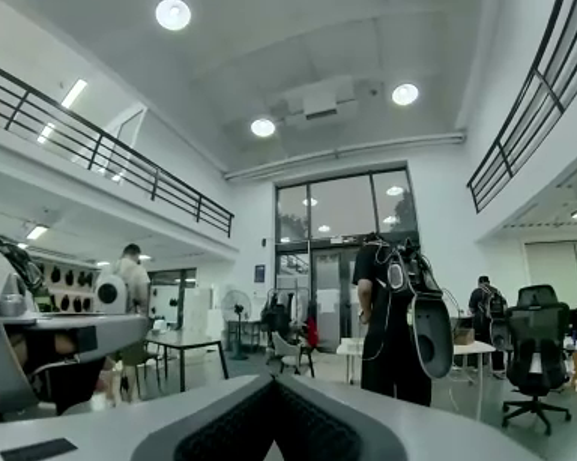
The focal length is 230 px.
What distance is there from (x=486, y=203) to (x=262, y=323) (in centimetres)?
547.5

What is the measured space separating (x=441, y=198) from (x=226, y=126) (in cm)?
549.2

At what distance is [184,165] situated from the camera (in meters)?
4.958

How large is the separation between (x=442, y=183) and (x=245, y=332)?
5787 millimetres

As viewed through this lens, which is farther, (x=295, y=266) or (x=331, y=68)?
(x=295, y=266)

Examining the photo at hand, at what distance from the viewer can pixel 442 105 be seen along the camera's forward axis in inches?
184.48

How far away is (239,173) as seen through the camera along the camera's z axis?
624.6cm

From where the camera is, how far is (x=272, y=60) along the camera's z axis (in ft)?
13.799

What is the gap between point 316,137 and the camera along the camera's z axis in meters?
5.823

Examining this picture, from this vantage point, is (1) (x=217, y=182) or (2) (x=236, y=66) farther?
(1) (x=217, y=182)

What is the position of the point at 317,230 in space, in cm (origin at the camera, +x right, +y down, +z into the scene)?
(73.3, -0.5, 568.1)

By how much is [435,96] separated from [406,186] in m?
2.259

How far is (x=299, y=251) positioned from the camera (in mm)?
5634

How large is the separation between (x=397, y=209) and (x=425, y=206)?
67.1 cm

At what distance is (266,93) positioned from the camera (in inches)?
193.77

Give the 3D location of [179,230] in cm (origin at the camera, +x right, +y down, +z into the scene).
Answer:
(-221.9, -3.9, 436.5)

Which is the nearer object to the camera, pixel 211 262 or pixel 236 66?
pixel 236 66

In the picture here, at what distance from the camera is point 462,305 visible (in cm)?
382.5

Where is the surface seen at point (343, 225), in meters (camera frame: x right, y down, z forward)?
(1.339, -0.122, 5.506)

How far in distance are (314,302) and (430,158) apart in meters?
4.481

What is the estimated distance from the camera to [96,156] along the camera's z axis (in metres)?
3.201
